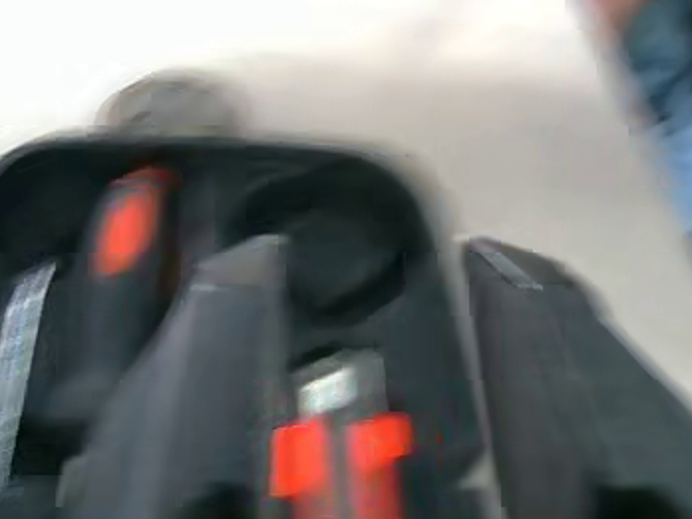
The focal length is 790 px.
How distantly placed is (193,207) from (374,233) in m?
0.056

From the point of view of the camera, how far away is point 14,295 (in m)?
0.216

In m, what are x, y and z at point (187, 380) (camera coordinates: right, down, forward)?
(-0.013, 0.010, 0.066)

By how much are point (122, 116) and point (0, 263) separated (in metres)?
0.080

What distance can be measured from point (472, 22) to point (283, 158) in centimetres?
14.3

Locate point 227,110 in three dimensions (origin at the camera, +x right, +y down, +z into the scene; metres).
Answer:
(-0.044, -0.055, 0.286)

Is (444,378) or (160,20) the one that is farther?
(160,20)

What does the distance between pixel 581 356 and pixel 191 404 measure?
0.114 ft

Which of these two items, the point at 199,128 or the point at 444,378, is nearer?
the point at 444,378

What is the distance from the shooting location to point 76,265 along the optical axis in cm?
22.6

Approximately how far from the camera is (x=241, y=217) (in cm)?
23.6

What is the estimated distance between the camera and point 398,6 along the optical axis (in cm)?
34.9

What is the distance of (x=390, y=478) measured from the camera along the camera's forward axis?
0.189 m

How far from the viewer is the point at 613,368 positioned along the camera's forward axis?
0.072m

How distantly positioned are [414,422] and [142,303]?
3.19 inches

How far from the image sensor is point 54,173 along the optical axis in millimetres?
241

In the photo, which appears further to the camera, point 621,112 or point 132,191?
point 621,112

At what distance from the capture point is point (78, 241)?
0.236 metres

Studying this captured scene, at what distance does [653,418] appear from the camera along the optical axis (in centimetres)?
6.8

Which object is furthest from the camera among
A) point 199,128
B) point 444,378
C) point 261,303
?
point 199,128

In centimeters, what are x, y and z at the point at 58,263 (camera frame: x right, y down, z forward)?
(-8.5, 0.1, 23.0)

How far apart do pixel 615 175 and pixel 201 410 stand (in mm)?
260

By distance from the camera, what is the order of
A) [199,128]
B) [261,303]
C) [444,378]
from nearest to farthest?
[261,303]
[444,378]
[199,128]
